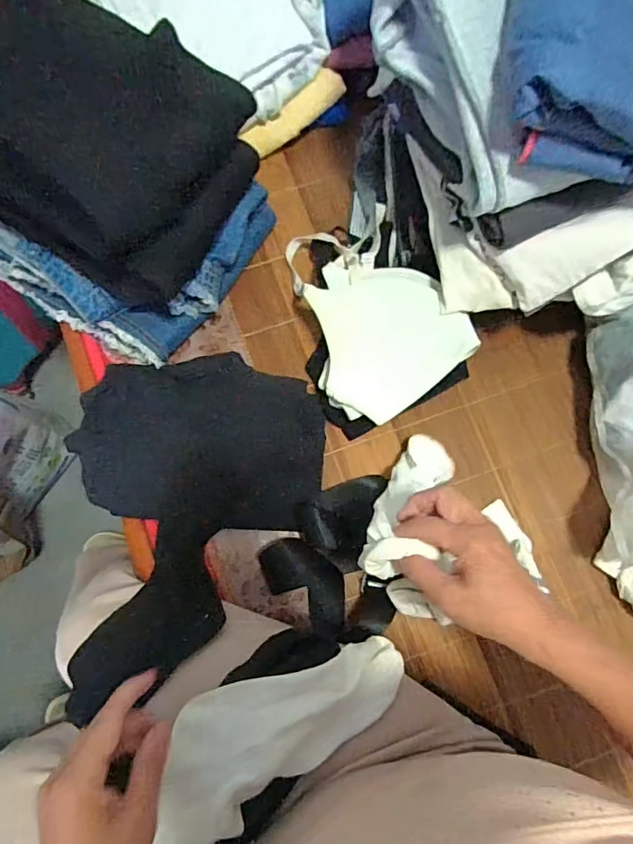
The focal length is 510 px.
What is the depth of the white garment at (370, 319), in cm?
55.2
